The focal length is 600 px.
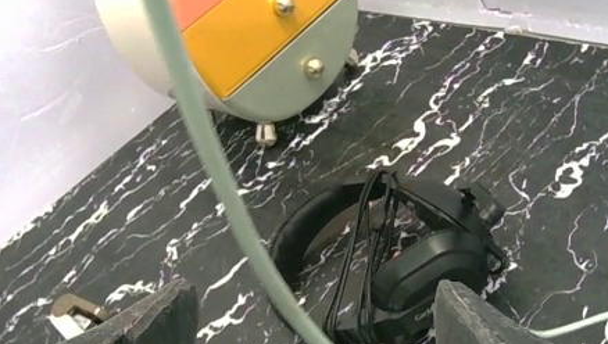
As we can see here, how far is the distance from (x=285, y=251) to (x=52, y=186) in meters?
0.448

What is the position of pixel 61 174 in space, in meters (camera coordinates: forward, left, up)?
(0.845, 0.328, -0.005)

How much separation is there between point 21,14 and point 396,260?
0.610 m

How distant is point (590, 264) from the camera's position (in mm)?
428

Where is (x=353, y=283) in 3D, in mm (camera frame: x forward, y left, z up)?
(506, -43, -96)

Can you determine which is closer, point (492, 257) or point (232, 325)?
point (492, 257)

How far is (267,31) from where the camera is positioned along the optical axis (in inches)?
25.07

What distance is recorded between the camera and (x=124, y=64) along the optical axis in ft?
2.883

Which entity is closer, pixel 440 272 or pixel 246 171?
pixel 440 272

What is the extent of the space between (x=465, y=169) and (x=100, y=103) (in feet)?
1.795

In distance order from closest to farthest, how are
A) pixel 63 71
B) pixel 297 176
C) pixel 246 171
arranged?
pixel 297 176 < pixel 246 171 < pixel 63 71

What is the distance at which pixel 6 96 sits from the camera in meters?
0.796

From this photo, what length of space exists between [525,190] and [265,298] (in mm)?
246

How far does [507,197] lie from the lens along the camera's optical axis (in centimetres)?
50.8

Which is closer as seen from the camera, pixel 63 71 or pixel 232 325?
pixel 232 325

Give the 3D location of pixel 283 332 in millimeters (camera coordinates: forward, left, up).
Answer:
(497, 16, -134)

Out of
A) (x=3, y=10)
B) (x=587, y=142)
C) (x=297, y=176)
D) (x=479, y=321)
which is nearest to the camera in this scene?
(x=479, y=321)

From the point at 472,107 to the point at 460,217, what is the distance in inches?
8.71

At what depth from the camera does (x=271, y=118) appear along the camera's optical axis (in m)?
0.670

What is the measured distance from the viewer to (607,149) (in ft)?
1.651

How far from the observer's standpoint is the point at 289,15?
0.652m

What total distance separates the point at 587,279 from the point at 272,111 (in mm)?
373

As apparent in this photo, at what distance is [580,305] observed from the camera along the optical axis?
1.334 feet
